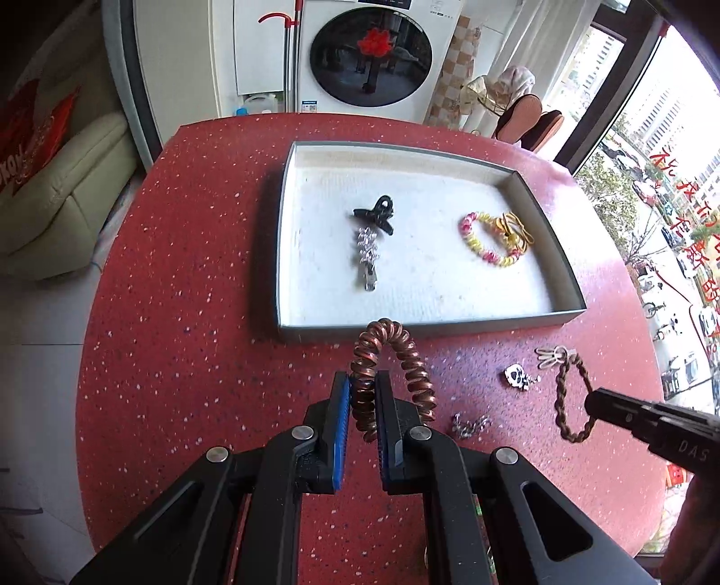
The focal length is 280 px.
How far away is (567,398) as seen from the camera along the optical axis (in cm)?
20.9

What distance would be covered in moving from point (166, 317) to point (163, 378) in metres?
0.05

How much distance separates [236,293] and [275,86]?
1147 mm

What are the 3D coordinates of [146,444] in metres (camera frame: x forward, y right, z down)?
(0.144, -0.166, 0.105)

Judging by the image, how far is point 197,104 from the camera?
1.994 feet

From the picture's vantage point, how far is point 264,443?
16.4 cm

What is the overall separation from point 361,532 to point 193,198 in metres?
0.34

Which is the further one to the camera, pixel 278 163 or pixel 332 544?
pixel 278 163

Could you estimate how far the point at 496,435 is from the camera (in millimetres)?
187

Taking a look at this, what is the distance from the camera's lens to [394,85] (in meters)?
0.89

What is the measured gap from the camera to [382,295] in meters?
0.22

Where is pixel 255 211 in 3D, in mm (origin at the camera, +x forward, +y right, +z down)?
(246, -105, -94)

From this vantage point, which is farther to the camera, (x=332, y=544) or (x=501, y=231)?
(x=501, y=231)

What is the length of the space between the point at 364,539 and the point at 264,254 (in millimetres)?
238

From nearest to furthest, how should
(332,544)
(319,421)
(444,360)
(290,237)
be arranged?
1. (319,421)
2. (332,544)
3. (444,360)
4. (290,237)

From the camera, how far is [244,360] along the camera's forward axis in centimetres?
18.6

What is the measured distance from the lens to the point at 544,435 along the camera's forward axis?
0.19m

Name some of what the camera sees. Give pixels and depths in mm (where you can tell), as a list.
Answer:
- heart-shaped charm (518, 377): 207 mm
- tray (279, 252): 190 mm
- pale bunny clip (551, 356): 224 mm
- yellow cord (518, 227)
- sparkly silver clip (367, 257): 227 mm
- red worktop (180, 315): 192 mm
